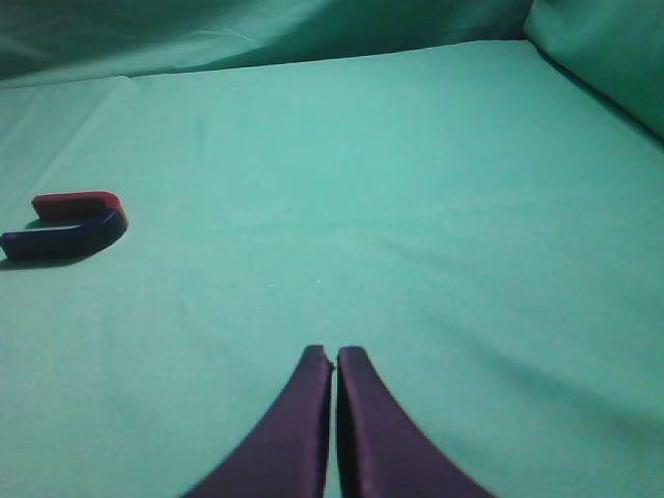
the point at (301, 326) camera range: 31 cm
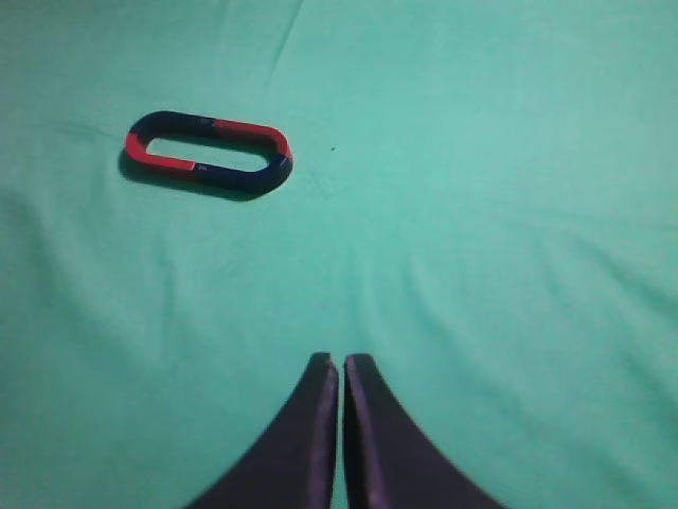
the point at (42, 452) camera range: 38 cm
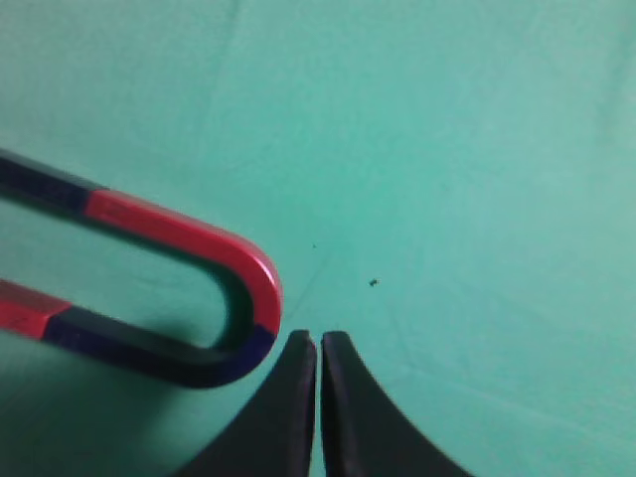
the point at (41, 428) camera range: 21 cm
